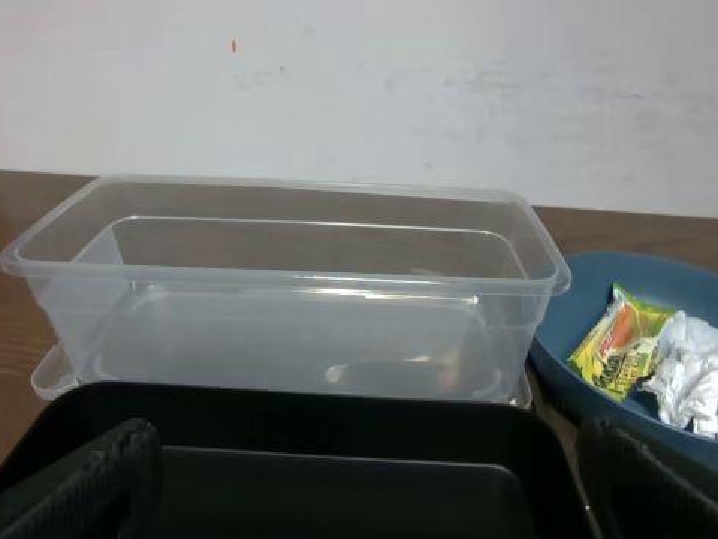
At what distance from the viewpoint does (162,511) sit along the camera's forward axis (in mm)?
248

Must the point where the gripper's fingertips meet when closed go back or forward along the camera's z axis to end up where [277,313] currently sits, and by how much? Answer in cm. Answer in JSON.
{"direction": "forward", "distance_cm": 17.9}

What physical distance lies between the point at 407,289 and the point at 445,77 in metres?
0.373

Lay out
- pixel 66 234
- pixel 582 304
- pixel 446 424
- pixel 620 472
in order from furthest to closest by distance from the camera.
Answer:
pixel 582 304
pixel 66 234
pixel 446 424
pixel 620 472

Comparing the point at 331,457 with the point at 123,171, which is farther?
the point at 123,171

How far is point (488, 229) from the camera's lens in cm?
37.2

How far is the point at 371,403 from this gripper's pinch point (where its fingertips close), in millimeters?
179

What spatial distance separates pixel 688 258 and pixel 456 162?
0.274 m

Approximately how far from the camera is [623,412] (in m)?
0.267

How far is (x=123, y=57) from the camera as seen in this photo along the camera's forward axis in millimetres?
574

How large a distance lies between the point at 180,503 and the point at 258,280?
0.123 metres

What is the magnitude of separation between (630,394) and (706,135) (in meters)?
0.396

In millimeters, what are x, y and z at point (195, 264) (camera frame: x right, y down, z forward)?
(-133, -4, 396)

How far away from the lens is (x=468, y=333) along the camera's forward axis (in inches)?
11.00

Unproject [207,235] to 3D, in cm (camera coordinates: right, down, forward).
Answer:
(-12.0, -2.7, 38.6)

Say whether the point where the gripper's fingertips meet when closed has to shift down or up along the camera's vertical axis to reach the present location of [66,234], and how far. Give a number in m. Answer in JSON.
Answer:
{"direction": "up", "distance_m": 0.057}

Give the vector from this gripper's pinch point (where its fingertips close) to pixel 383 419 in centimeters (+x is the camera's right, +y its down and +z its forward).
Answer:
(1.3, 5.1, 17.8)

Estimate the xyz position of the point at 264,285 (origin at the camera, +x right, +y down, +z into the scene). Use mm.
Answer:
(-50, 8, 260)

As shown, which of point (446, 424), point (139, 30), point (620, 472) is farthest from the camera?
point (139, 30)

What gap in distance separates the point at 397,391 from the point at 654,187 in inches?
18.47

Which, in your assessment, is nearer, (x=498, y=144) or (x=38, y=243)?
(x=38, y=243)

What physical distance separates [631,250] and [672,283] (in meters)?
0.135

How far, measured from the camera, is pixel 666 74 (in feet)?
1.708

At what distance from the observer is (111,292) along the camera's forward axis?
0.881ft

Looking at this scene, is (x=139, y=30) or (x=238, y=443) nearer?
(x=238, y=443)

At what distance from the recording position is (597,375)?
1.075 ft

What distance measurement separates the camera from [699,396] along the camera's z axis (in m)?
0.297
